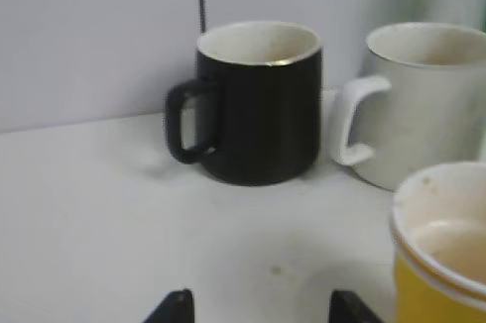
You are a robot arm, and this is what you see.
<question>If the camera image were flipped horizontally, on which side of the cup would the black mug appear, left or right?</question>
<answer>Right</answer>
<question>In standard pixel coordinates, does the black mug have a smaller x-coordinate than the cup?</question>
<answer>Yes</answer>
